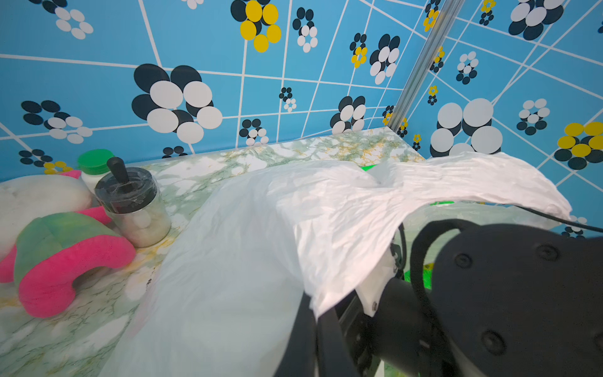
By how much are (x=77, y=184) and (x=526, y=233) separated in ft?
1.666

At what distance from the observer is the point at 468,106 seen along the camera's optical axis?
0.645 m

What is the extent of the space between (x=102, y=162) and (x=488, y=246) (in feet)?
1.446

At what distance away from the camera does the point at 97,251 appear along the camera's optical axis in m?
0.271

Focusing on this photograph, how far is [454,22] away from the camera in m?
0.634

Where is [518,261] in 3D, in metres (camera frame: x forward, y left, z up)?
(0.079, -0.076, -0.031)

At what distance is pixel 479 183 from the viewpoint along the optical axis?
0.128 m

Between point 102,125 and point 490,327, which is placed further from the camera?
point 102,125

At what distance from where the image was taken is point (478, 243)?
90 millimetres

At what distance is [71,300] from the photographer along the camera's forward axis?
272 millimetres

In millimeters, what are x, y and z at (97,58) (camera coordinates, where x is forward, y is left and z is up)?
(349, 360, 179)

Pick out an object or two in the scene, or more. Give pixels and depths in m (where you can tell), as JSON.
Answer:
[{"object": "plastic bag", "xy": [261, 228]}, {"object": "shiny metal canister", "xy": [140, 225], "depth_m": 0.310}]

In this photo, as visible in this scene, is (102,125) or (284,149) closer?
(102,125)

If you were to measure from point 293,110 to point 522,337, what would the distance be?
592 millimetres

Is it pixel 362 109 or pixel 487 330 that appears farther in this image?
pixel 362 109

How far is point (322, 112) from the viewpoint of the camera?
65.9 cm

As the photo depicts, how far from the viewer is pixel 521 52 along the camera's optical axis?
0.528 m

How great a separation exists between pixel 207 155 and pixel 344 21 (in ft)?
1.475
